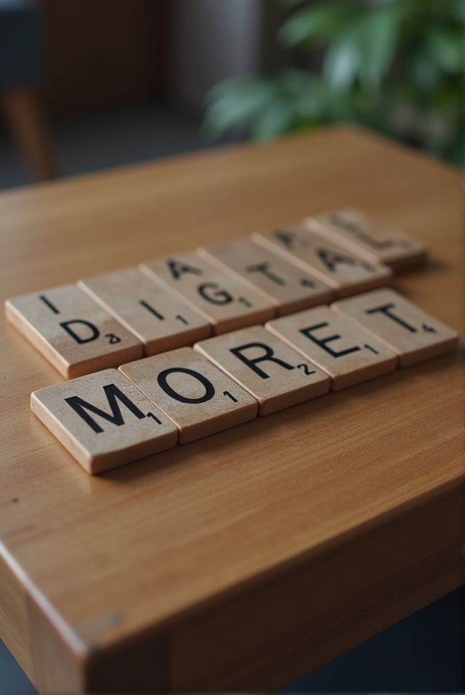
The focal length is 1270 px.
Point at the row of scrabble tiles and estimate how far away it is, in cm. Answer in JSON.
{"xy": [236, 379], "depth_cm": 18.5}
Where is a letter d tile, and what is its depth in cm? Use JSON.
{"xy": [72, 331], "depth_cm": 19.5}
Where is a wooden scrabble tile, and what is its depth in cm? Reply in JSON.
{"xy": [102, 421], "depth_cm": 17.4}
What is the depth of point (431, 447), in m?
0.179
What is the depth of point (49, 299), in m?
0.203
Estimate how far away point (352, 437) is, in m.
0.180
